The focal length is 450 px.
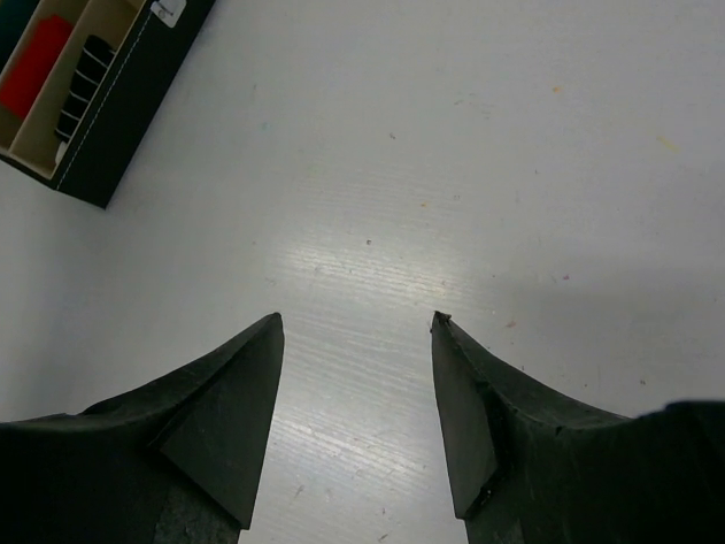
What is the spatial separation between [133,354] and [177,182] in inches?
5.44

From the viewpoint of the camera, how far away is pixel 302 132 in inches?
13.14

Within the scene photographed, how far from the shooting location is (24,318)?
388 millimetres

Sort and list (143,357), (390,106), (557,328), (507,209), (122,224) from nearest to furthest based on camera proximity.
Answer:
(557,328), (507,209), (390,106), (143,357), (122,224)

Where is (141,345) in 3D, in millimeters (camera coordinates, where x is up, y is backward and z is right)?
(-56, -343, -167)

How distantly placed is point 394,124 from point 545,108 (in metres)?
0.098

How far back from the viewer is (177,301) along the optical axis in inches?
13.38

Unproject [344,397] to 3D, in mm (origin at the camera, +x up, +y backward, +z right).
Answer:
(-79, -285, -11)

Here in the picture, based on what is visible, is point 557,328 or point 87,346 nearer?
point 557,328

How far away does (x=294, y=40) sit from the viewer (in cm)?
35.3

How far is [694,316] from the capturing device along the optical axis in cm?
23.3

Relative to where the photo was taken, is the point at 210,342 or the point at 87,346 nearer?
the point at 210,342

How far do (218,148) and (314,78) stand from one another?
9.2 centimetres

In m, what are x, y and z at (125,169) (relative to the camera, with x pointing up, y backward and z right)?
(0.087, -0.384, -0.201)

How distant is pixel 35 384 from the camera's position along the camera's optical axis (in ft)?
1.213

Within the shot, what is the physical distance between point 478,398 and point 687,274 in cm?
21.9

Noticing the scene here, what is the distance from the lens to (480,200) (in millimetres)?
282

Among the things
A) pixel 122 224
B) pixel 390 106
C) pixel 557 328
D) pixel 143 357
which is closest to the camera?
pixel 557 328

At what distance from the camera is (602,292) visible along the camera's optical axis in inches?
9.81

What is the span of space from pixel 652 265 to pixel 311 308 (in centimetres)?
20.4

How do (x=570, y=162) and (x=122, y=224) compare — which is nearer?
(x=570, y=162)

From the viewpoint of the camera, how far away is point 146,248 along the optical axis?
0.360 m

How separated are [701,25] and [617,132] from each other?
0.079 meters
